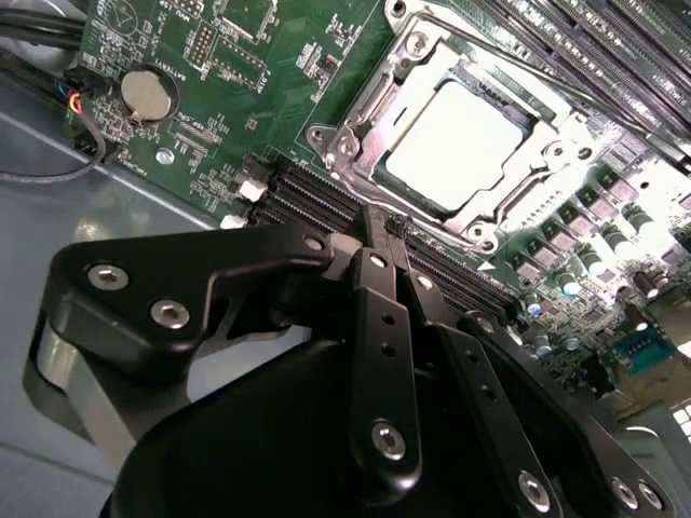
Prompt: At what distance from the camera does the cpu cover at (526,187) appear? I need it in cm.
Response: 17.9 centimetres.

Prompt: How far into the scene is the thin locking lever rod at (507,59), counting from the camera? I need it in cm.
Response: 15.2 centimetres.

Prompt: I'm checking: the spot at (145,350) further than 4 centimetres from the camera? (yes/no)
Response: Yes.

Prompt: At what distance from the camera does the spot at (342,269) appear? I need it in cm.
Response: 11.6 centimetres.

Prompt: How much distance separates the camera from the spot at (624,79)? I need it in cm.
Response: 15.3 centimetres.

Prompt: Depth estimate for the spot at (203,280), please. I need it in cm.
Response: 8.1 centimetres.

